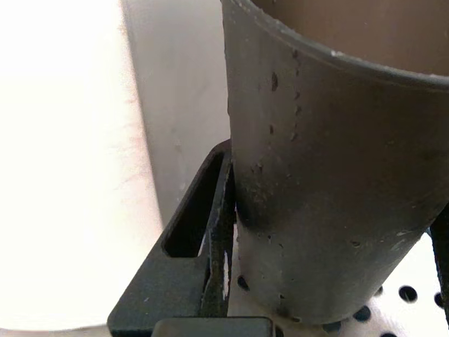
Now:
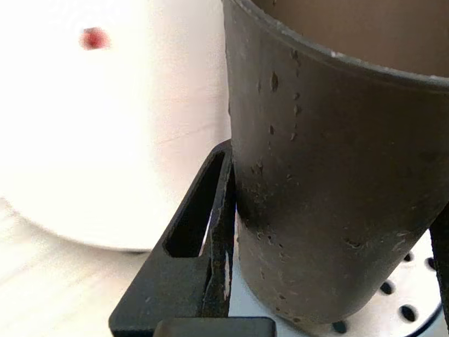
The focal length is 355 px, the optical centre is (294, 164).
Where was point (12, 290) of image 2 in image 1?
out of view
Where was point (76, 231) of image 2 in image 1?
[0, 314]
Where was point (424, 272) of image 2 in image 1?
[434, 311]
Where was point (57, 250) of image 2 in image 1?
out of view
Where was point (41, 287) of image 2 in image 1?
out of view
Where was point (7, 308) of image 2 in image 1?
out of view
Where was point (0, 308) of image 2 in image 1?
out of view
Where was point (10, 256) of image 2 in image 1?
out of view
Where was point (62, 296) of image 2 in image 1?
out of view
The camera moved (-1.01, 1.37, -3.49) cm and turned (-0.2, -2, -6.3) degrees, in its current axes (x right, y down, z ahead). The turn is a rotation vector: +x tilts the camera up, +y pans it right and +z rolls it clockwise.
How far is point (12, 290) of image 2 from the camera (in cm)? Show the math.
In image 1: out of view, so can't triangulate
Depth ≈ 19.1 cm
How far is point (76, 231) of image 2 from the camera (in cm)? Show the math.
In image 1: (0, 314)
Lens distortion: too large to triangulate
Depth ≈ 19.1 cm
